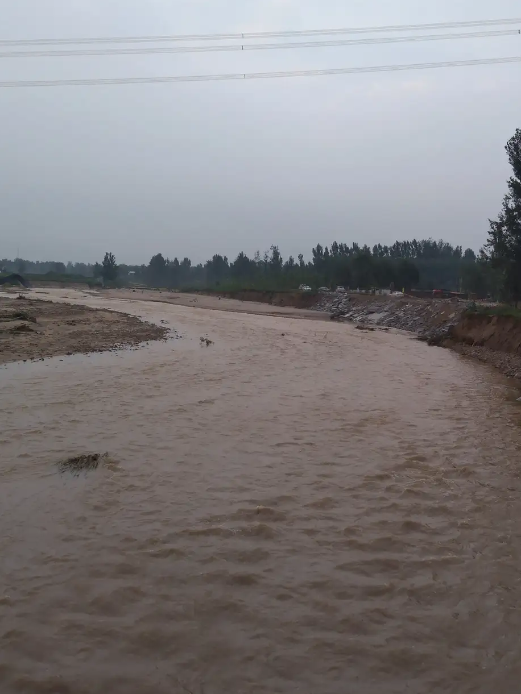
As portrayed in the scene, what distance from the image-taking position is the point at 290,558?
630cm

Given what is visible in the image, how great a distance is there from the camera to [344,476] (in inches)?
354

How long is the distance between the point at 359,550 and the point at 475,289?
70.7m

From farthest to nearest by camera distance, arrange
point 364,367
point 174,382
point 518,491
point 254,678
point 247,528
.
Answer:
point 364,367 → point 174,382 → point 518,491 → point 247,528 → point 254,678

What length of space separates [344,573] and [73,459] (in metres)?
4.84

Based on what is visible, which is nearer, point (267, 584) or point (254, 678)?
point (254, 678)

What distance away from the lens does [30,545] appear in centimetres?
649

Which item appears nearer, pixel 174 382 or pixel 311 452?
pixel 311 452

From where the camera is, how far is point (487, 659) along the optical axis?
4.72 m

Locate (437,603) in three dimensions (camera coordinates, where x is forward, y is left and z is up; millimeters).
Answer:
(5514, -1636, -2362)

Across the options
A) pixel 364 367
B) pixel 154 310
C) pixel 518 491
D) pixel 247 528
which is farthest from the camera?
pixel 154 310

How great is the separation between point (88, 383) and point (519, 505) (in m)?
10.9

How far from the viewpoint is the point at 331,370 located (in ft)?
67.9

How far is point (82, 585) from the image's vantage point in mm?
5691

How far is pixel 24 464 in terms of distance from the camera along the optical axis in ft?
29.8

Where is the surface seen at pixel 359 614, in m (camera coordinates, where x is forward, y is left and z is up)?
(5.27, -0.87, -2.34)

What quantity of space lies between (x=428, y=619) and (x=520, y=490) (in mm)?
4197

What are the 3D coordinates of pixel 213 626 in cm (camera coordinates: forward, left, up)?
(507, 39, -232)

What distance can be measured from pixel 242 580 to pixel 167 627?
101 cm

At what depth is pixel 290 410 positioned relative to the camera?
1353cm

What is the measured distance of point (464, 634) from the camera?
16.5 feet

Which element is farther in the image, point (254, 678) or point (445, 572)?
point (445, 572)

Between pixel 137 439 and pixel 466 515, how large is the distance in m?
5.65
